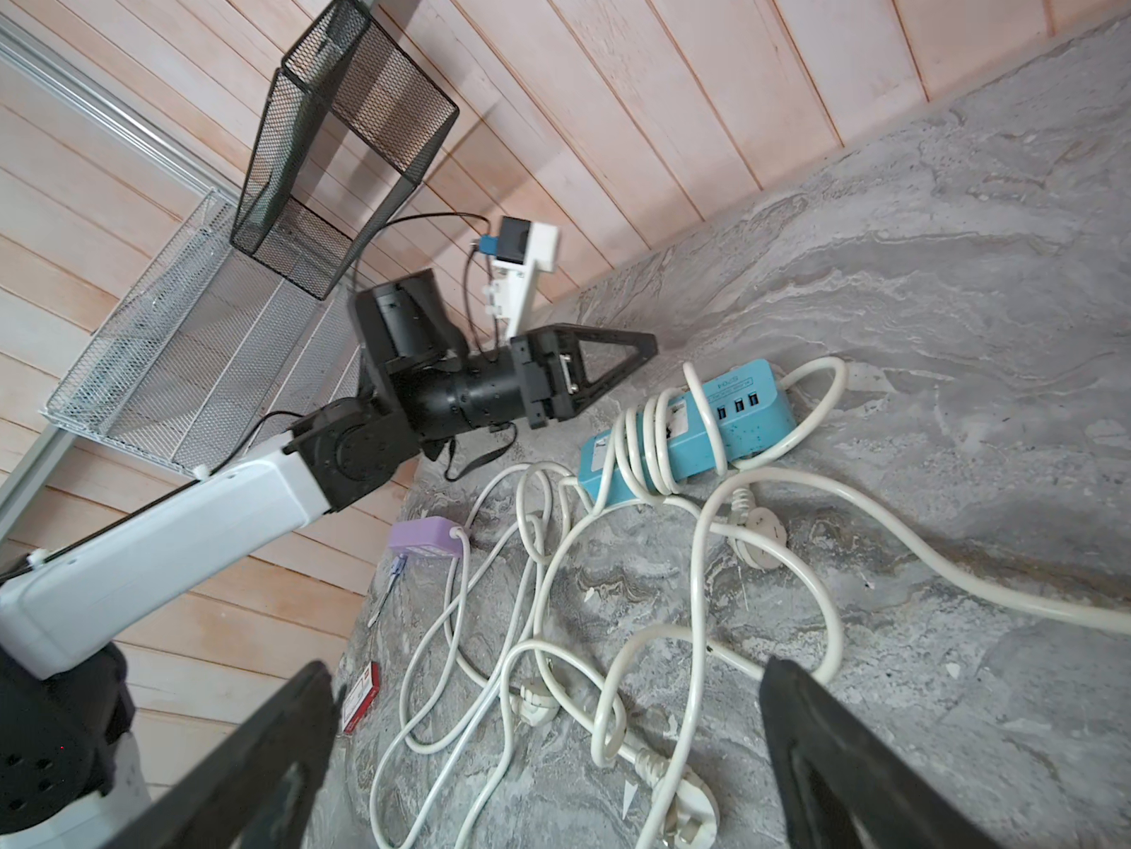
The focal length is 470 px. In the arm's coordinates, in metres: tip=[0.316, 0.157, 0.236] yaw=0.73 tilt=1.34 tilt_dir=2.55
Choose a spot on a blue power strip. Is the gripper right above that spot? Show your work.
Blue power strip: at (748, 402)
Where the gripper would land: (929, 815)
Offset right in the picture: about 0.001 m
Offset up in the picture: about 0.205 m
Picture right, in the arm's axes = (cos(yaw), sin(yaw)) = (cos(0.73), sin(0.73)) = (0.745, 0.667)
Picture up, in the arm's axes = (-sin(yaw), cos(yaw)) = (-0.667, 0.745)
Move = offset right * picture right + offset up * picture up = 0.001 * (0.745, 0.667) + 0.205 * (-0.667, 0.745) = (-0.136, 0.153) m
Goal = tip + move = (0.316, 0.157) + (-0.136, 0.153) = (0.180, 0.310) m
Distance to move = sqrt((-0.136)^2 + 0.153^2) = 0.205 m
Lined up (within 0.02 m)? 0.205 >= 0.02, so no
